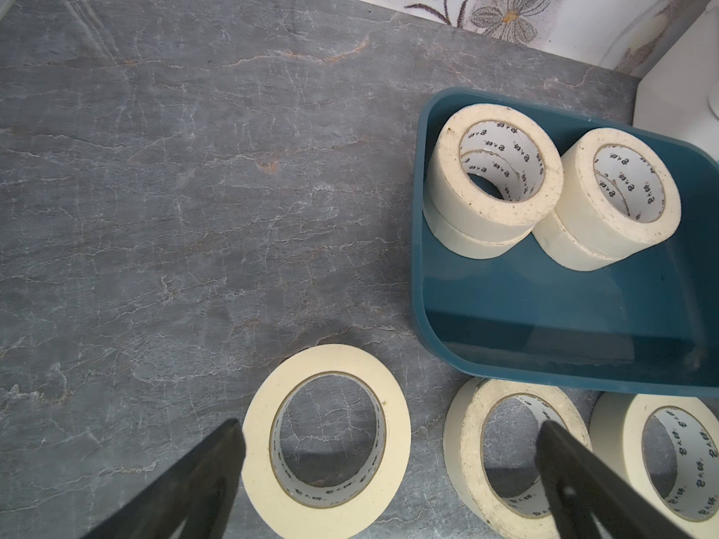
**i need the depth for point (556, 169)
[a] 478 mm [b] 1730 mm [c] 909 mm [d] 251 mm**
[d]

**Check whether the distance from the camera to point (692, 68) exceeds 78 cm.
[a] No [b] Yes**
[a]

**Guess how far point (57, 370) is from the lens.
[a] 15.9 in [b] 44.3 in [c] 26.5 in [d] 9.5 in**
[d]

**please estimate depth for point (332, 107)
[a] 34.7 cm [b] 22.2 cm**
[a]

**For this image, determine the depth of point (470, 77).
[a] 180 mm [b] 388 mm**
[b]

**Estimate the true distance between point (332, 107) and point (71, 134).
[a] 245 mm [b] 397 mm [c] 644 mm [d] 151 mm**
[a]

